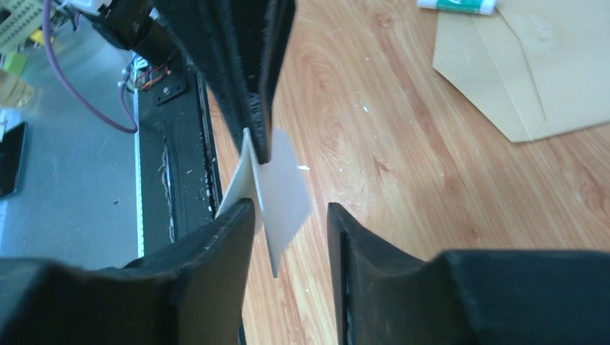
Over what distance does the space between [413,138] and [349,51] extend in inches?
5.91

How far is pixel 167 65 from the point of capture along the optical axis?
522 millimetres

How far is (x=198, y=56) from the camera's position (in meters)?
0.10

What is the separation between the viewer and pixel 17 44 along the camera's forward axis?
739mm

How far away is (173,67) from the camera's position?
1.693 ft

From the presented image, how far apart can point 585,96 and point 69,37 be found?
93.9 cm

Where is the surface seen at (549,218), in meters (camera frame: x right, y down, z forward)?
(0.217, 0.042, 0.268)

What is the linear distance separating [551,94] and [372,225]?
21.3 cm

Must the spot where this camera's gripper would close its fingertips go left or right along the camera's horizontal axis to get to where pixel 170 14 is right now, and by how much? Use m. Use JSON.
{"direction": "left", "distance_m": 0.033}

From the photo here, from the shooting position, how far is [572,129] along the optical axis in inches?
11.00

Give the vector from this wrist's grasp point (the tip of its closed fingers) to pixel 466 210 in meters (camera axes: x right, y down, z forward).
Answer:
(0.164, 0.020, 0.146)

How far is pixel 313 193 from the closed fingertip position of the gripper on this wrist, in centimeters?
21.3

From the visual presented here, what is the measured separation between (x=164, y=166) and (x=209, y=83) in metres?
0.39

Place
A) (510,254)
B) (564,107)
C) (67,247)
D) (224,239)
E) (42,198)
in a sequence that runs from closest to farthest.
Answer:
1. (510,254)
2. (224,239)
3. (564,107)
4. (67,247)
5. (42,198)

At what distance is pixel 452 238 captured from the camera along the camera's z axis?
0.29 m

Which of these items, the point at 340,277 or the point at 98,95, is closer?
the point at 340,277

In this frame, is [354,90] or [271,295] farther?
[354,90]

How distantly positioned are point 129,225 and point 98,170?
5.41 inches

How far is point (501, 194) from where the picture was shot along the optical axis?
11.31 inches

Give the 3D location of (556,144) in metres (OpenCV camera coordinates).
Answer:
(0.235, -0.025, 0.282)

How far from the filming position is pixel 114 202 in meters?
0.48

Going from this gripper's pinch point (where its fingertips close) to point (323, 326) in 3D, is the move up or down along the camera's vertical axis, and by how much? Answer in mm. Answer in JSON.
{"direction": "down", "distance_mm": 141}

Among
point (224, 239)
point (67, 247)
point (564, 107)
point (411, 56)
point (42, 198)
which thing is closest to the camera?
point (224, 239)

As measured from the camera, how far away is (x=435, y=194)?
12.20 inches

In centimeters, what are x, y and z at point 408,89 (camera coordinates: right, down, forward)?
(12.3, -9.4, 35.4)

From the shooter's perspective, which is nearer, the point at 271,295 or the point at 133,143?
the point at 271,295

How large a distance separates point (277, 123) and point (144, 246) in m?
0.25
